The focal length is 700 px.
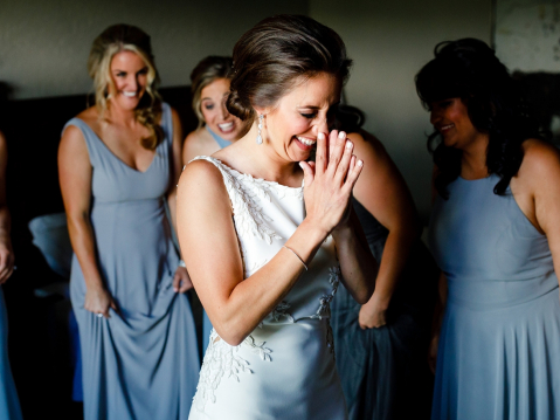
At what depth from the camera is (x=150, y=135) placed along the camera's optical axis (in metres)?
2.66

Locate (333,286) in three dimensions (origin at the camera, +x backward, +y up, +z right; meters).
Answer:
(-1.53, -0.17, 0.12)

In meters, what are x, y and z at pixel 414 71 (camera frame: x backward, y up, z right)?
(-5.88, 1.14, 1.11)

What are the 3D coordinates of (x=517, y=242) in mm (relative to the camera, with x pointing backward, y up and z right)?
(-1955, -90, 647)

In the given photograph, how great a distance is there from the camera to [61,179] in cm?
255

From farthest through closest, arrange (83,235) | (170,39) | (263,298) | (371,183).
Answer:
(170,39) → (83,235) → (371,183) → (263,298)

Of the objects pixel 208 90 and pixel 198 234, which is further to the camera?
pixel 208 90

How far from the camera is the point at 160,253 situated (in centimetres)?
267

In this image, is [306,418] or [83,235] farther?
[83,235]

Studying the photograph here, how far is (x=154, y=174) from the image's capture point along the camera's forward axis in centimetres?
262

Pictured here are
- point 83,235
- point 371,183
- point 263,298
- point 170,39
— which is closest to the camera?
point 263,298

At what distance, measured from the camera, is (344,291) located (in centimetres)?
238

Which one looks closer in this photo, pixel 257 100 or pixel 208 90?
pixel 257 100

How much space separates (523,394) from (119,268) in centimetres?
144

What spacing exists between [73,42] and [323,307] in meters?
2.77

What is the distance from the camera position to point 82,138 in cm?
252

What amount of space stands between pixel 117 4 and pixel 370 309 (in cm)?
266

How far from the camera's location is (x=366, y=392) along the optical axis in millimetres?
2326

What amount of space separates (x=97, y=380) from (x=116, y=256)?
461 mm

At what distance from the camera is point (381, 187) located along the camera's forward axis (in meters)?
2.14

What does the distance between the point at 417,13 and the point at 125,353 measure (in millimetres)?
4221

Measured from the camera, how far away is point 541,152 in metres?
1.91

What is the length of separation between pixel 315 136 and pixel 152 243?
136 cm
